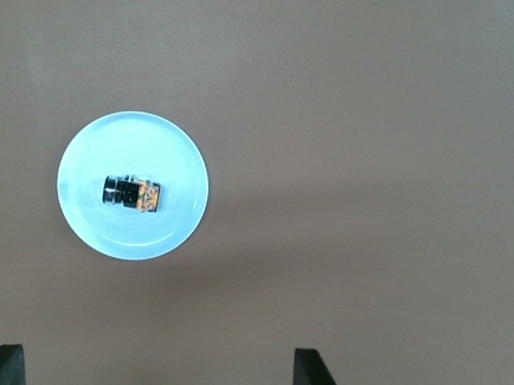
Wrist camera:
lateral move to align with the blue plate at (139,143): left by 2.1 in
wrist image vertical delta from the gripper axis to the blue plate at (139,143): up by 2.9 in
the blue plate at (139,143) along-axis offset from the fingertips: 16.3 in
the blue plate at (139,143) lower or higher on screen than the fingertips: higher
